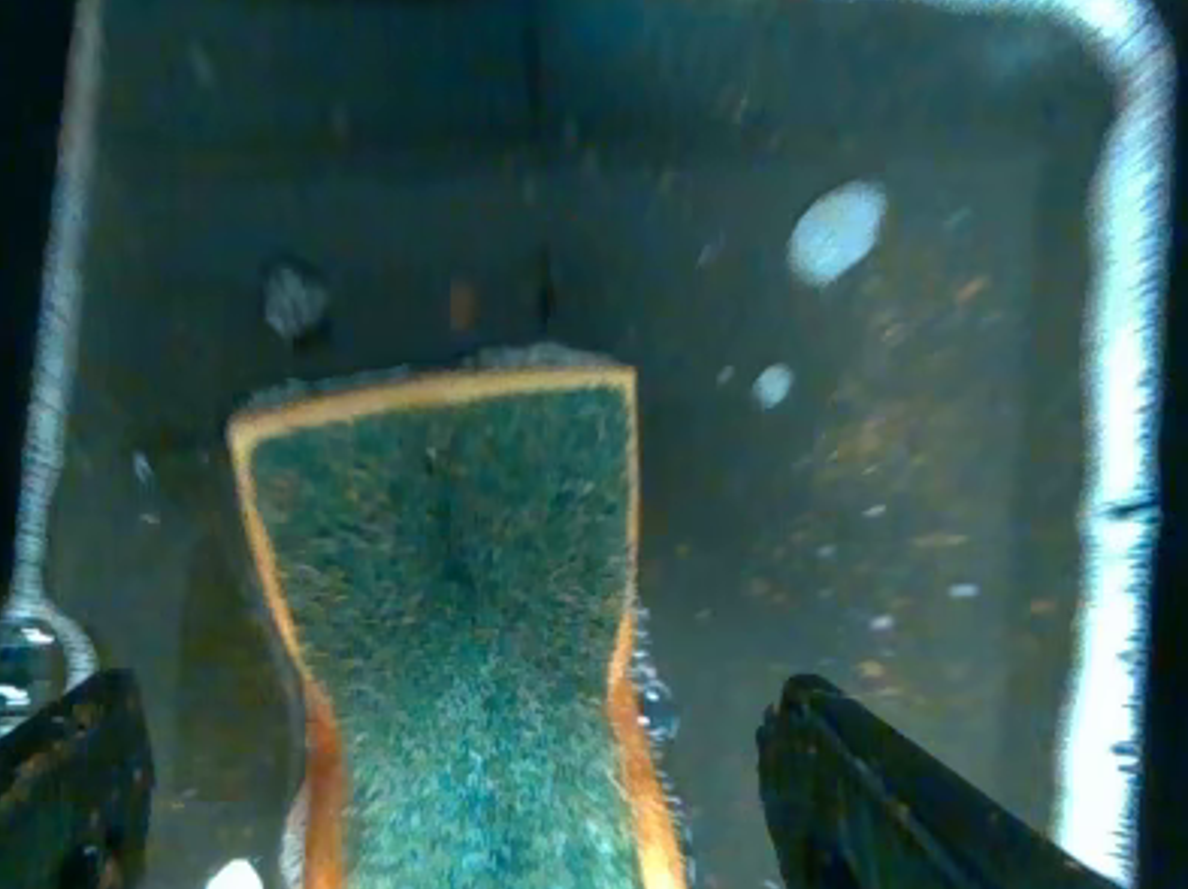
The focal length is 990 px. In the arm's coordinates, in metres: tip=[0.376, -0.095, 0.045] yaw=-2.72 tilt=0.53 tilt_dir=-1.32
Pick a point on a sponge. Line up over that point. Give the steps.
Sponge: at (433, 485)
Where the gripper would land: (430, 664)
Error right in the image ~ 0.000 m
Error up in the image ~ 0.022 m
Image right, in the arm's axes = (cos(yaw), sin(yaw)) = (cos(-2.72), sin(-2.72)) = (-0.912, -0.409)
Image up, in the arm's axes = (-sin(yaw), cos(yaw)) = (0.409, -0.912)
Move = error right * image right + error up * image up = 0.000 * (-0.912, -0.409) + 0.022 * (0.409, -0.912) = (0.009, -0.020) m
Target = tip + move = (0.376, -0.095) + (0.009, -0.020) = (0.385, -0.115) m
Length of the move = sqrt(0.009**2 + (-0.020)**2) = 0.022 m
Lined up already (within 0.02 m)? 0.022 >= 0.02, so no
